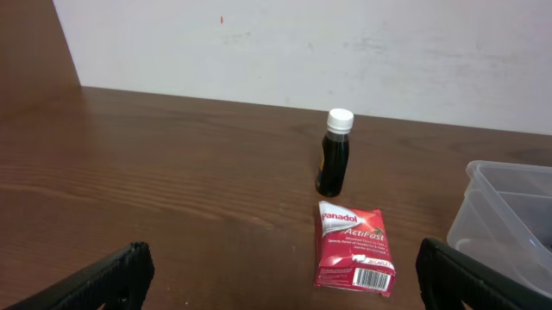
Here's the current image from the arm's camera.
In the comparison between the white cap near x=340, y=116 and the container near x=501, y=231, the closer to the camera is the container.
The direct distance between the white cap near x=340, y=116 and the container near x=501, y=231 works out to 181 millimeters.
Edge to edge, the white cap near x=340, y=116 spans 29 millimeters.
